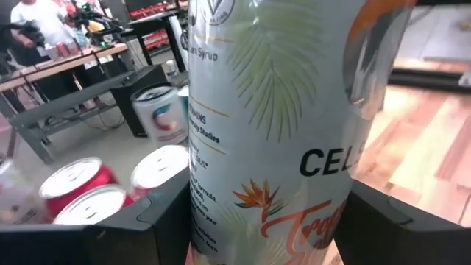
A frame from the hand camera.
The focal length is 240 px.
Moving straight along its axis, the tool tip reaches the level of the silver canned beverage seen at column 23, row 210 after 94 mm.
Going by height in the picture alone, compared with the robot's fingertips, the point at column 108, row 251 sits lower.
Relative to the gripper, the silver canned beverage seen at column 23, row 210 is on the left.
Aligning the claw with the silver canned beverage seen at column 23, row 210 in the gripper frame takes 219 mm left and 93 mm down.
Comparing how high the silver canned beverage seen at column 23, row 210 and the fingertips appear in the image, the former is lower.
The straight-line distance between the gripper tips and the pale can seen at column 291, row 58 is 71 mm.
